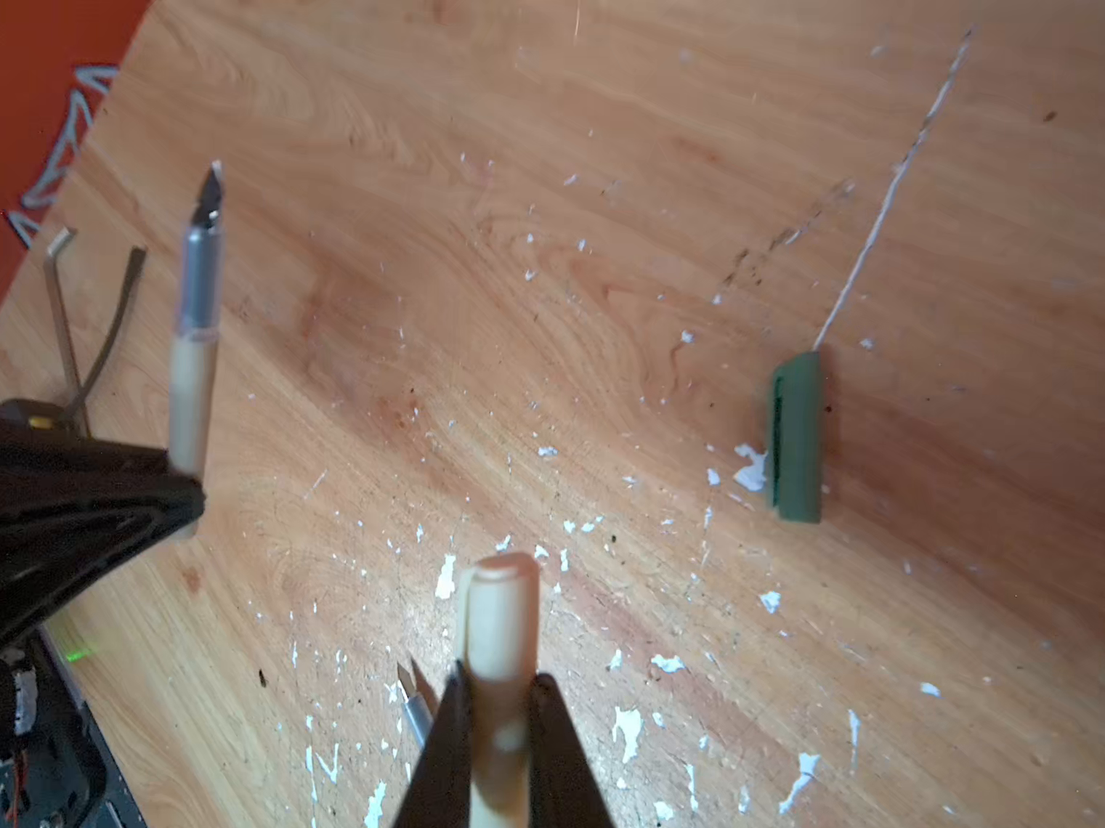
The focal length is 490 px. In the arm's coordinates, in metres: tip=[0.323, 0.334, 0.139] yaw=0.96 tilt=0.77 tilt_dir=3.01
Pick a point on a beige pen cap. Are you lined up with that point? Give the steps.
Beige pen cap: at (500, 627)
Spot straight below the gripper: (496, 700)
Gap right in the image ~ 0.006 m
Gap up in the image ~ 0.015 m
Image right, in the arm's axes = (cos(yaw), sin(yaw)) = (cos(0.96), sin(0.96)) = (0.574, 0.819)
Image up, in the arm's axes = (-sin(yaw), cos(yaw)) = (-0.819, 0.574)
Move = gap right * image right + gap up * image up = 0.006 * (0.574, 0.819) + 0.015 * (-0.819, 0.574) = (-0.009, 0.014) m
New position = tip + move = (0.323, 0.334) + (-0.009, 0.014) = (0.314, 0.348) m
Length of the move = sqrt((-0.009)**2 + 0.014**2) = 0.017 m
Lined up (within 0.02 m)? 0.017 < 0.02, so yes
